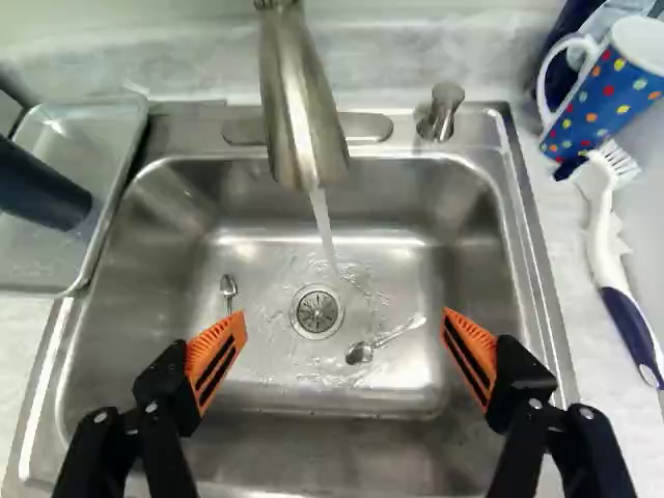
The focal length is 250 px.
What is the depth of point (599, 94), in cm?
25.4
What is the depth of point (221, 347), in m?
0.148
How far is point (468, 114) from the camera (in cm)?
38.2
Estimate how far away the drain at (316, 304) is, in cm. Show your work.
Real span ≈ 11.0 cm
Endpoints: (316, 284), (316, 339)
Span in pixels = 339 - 284 = 55 px
Depth = focal length * real span / span in pixels = 250 * 11.0 / 55 = 50.0 cm
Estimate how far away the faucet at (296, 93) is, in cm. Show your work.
Real span ≈ 4.1 cm
Endpoints: (262, 98), (330, 89)
Span in pixels = sqrt((330 - 262)^2 + (98 - 89)^2) = 69 px
Depth = focal length * real span / span in pixels = 250 * 4.1 / 69 = 14.9 cm
